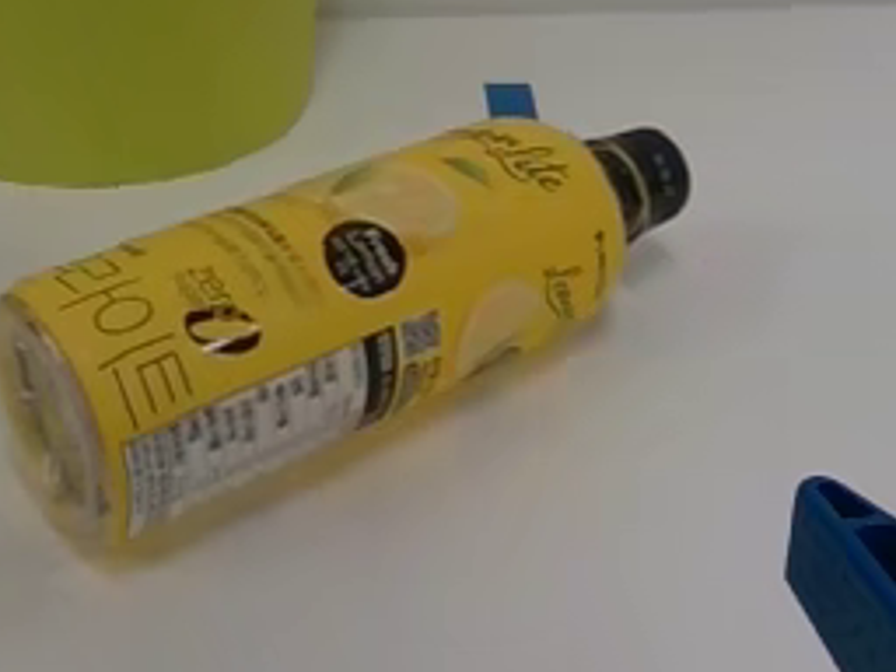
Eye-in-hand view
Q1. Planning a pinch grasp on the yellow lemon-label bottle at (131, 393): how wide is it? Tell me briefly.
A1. 6 centimetres, roughly.

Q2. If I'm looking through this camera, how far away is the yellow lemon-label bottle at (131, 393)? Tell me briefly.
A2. Approximately 29 centimetres.

